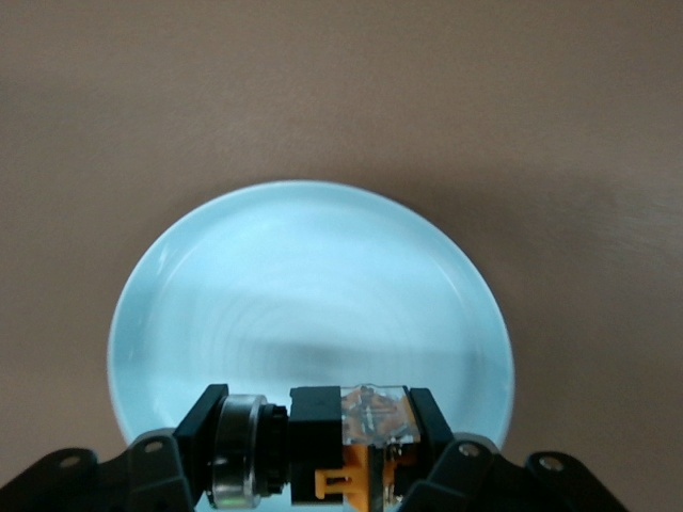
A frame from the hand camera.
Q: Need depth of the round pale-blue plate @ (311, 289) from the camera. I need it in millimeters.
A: 189 mm
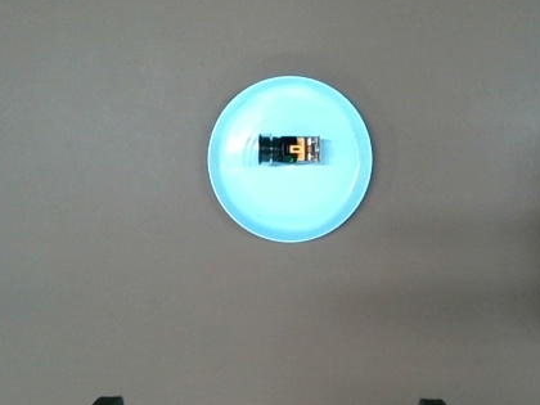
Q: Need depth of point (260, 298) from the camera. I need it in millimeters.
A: 596 mm
